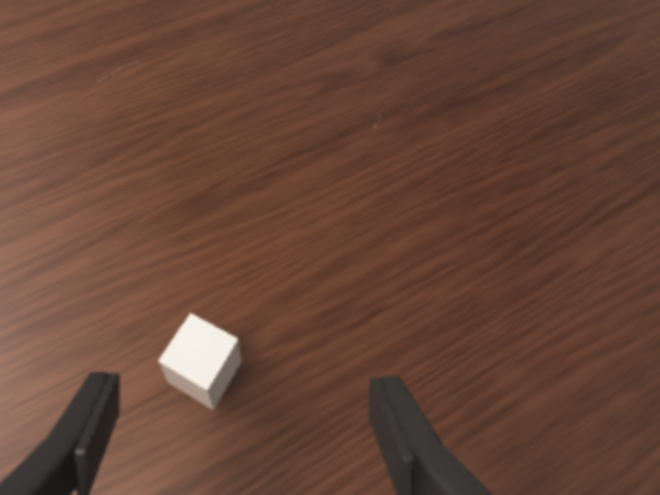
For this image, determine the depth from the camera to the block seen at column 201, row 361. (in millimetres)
About 219 mm
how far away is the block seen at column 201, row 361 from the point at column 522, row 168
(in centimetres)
About 19.5 cm
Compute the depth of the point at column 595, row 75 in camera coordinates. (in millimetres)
About 356 mm
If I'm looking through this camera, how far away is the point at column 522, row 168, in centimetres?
About 31.2 cm
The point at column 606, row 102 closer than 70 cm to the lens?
Yes
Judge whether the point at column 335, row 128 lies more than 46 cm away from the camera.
No
